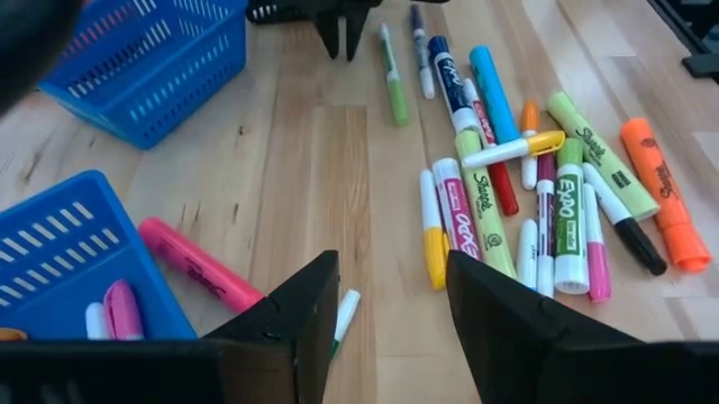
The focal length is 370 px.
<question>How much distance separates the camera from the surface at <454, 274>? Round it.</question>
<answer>It's about 10 cm away.</answer>
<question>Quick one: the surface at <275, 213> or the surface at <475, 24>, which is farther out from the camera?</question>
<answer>The surface at <475, 24> is the more distant one.</answer>
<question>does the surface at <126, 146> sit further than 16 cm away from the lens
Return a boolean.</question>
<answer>true</answer>
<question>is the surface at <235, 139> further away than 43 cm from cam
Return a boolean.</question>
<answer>false</answer>
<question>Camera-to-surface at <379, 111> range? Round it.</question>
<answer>Looks like 30 cm.</answer>
